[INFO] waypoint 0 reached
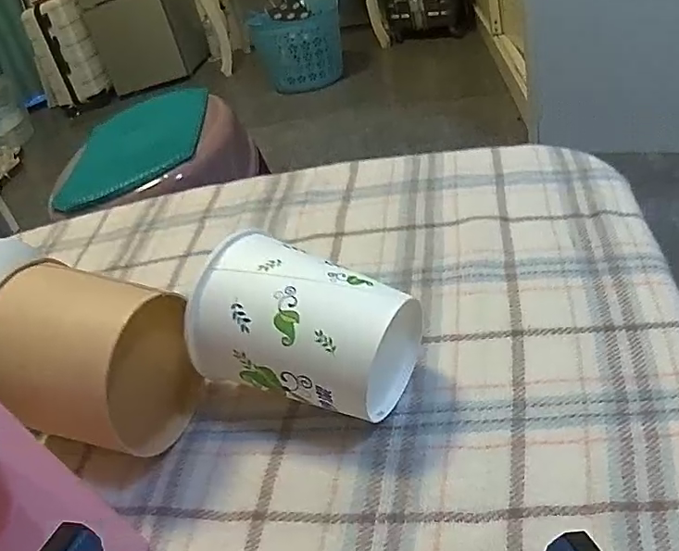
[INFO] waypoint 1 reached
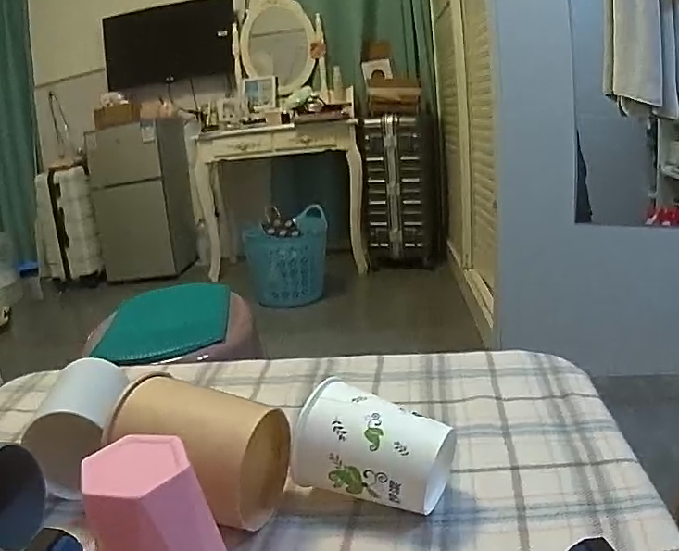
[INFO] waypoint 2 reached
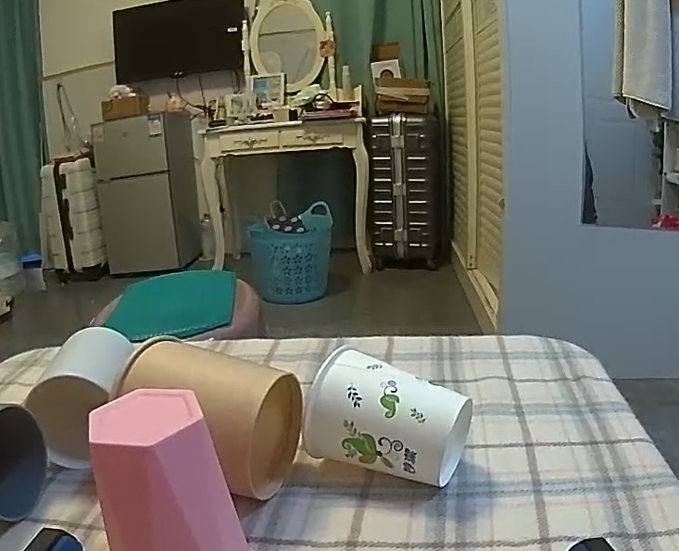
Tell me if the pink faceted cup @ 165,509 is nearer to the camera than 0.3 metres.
yes
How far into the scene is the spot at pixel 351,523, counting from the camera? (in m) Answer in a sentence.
The camera is separated from the spot at pixel 351,523 by 0.281 metres.
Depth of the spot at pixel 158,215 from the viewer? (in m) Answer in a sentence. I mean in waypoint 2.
The spot at pixel 158,215 has a depth from the camera of 2.741 metres.
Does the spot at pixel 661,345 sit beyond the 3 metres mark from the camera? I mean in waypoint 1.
no
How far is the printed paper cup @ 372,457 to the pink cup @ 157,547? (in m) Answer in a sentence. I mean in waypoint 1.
The Euclidean distance from the printed paper cup @ 372,457 to the pink cup @ 157,547 measures 0.132 metres.
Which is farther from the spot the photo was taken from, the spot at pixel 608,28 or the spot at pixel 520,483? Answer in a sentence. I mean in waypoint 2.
Of the spot at pixel 608,28 and the spot at pixel 520,483, the camera is farther from the spot at pixel 608,28.
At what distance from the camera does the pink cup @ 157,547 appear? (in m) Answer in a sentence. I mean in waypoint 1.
The estimated depth of the pink cup @ 157,547 from the camera is 0.204 metres.
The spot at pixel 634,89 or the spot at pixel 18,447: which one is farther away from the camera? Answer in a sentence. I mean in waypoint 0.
Looking at the spot at pixel 634,89 and the spot at pixel 18,447, the one further back is the spot at pixel 634,89.
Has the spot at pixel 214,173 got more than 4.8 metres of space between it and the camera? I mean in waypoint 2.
no
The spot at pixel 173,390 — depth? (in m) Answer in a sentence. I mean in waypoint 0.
The distance between the lens and the spot at pixel 173,390 is 0.246 metres.
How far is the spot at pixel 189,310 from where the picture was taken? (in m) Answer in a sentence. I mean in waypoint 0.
The distance between the lens and the spot at pixel 189,310 is 0.227 metres.
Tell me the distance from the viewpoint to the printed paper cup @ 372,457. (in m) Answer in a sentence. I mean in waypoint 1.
The distance from the camera to the printed paper cup @ 372,457 is 0.298 metres.
